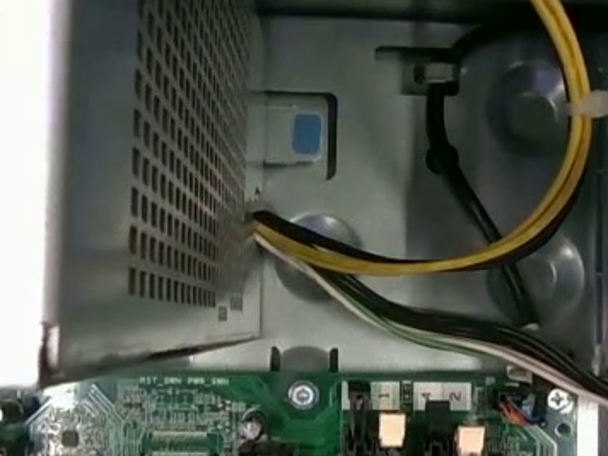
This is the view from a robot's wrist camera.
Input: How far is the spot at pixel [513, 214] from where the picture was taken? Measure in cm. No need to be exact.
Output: 20 centimetres
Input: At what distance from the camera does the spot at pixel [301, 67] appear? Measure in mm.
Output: 213 millimetres
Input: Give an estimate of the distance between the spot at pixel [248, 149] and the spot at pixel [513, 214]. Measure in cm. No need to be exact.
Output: 8 centimetres
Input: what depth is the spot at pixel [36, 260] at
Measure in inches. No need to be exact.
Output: 2 inches
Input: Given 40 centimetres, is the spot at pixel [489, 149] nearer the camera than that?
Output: yes
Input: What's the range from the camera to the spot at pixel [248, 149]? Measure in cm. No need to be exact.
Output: 18 centimetres
